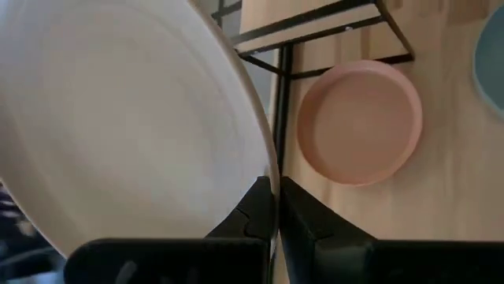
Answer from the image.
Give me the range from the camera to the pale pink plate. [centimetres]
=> The distance from the camera to the pale pink plate comes out to 38.9 centimetres.
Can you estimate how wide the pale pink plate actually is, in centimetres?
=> From the image, the width of the pale pink plate is estimated at 17.9 centimetres.
